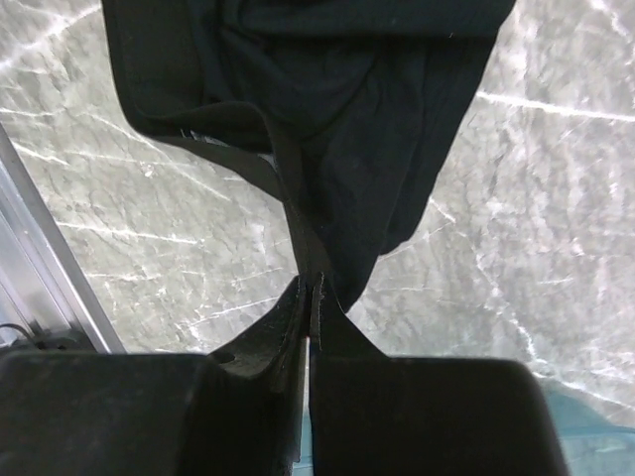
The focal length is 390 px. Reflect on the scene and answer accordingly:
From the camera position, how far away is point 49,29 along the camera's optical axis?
21.3 cm

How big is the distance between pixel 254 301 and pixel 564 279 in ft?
0.781

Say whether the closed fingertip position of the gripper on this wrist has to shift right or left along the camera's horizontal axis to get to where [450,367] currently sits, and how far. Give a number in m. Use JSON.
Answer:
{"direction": "right", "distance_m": 0.016}

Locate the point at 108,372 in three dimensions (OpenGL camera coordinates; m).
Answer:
(-0.018, -0.012, -0.033)

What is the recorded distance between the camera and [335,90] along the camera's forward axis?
227mm

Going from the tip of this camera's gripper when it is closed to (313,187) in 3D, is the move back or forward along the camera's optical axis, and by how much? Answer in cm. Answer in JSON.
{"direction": "forward", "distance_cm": 9.6}

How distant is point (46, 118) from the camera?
23.2cm

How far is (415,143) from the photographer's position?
241mm

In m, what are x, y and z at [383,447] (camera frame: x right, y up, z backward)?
(0.004, -0.016, -0.029)

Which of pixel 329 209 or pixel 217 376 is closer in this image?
pixel 217 376

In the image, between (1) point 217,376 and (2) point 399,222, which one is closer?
(1) point 217,376

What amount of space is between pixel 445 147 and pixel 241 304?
0.182m

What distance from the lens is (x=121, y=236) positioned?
0.871 feet

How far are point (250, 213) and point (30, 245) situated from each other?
153mm

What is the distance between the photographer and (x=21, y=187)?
0.248 metres

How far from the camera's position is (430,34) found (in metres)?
0.213

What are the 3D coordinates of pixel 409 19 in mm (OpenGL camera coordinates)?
(45, 115, -205)

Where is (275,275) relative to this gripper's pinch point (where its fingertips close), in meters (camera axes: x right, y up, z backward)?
(-0.031, -0.010, -0.135)

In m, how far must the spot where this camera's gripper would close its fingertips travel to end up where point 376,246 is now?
0.118

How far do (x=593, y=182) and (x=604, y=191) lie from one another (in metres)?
0.012

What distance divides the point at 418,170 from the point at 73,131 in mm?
215

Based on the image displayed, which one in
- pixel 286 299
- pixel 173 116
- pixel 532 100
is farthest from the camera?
pixel 532 100

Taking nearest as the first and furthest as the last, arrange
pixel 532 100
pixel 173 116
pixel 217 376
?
pixel 217 376 → pixel 173 116 → pixel 532 100

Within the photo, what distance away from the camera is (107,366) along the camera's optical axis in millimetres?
33

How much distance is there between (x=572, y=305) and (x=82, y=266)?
37.3 centimetres

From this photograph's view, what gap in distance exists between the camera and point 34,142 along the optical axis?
23.7 centimetres
